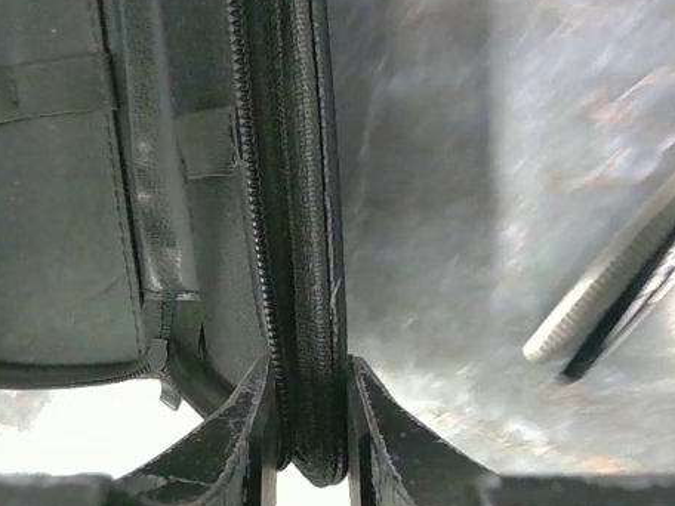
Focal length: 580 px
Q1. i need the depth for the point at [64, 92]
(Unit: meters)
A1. around 0.202 meters

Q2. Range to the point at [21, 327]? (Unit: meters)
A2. around 0.222 meters

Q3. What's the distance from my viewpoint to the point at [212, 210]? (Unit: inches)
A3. around 6.9 inches

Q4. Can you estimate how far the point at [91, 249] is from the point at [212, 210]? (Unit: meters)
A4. around 0.065 meters

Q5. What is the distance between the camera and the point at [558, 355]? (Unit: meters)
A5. around 0.155 meters

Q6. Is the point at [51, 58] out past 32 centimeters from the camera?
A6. no

